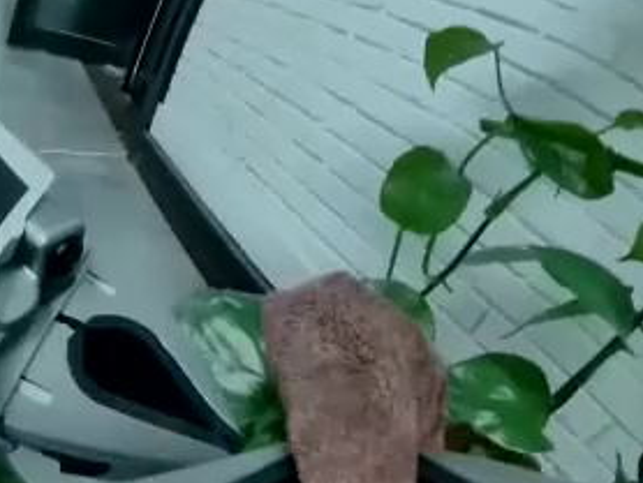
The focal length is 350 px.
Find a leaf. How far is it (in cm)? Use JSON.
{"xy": [426, 195], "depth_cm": 17.5}
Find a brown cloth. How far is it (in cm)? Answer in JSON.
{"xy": [364, 384], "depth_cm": 8.8}
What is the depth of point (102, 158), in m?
1.12
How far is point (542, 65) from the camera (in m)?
0.45
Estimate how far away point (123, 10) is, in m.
1.84
